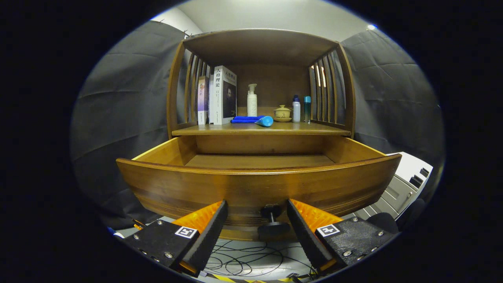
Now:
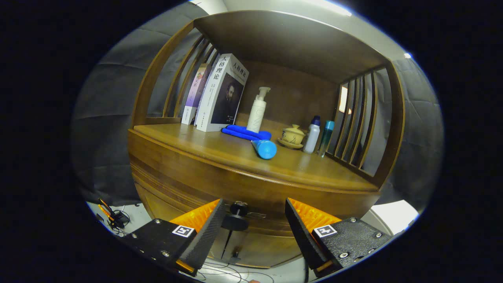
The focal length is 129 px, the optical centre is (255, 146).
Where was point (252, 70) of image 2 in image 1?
[238, 73]
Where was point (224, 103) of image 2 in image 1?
[227, 102]
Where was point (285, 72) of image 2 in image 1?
[262, 68]
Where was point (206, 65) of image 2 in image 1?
[204, 77]
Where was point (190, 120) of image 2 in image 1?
[205, 120]
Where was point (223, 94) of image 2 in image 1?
[225, 96]
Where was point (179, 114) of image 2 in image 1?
[195, 118]
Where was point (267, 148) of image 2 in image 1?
[267, 119]
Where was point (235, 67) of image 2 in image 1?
[227, 74]
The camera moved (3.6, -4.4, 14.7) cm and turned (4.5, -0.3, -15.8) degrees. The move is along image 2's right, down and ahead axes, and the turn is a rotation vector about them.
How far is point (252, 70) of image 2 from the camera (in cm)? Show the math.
In image 1: (238, 73)
Lens distortion: too large to triangulate
Depth ≈ 44.5 cm
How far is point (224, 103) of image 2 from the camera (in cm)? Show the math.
In image 1: (227, 102)
Lens distortion: too large to triangulate
Depth ≈ 34.0 cm
